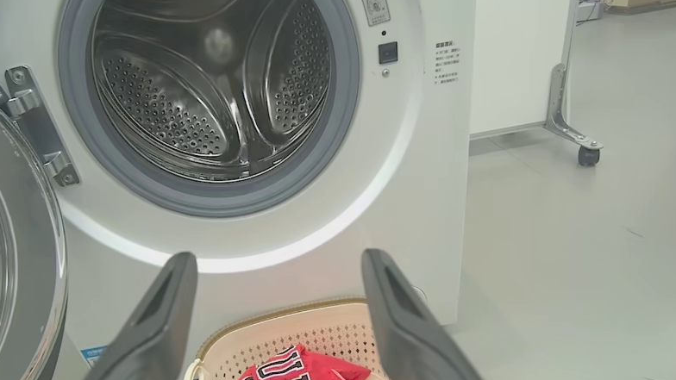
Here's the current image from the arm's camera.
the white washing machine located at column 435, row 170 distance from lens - 571 mm
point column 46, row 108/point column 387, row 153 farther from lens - Point column 387, row 153
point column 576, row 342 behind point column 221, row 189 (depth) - 242 mm
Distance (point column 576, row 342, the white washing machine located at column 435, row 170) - 460 mm
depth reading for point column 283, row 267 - 599 mm
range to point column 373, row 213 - 584 mm
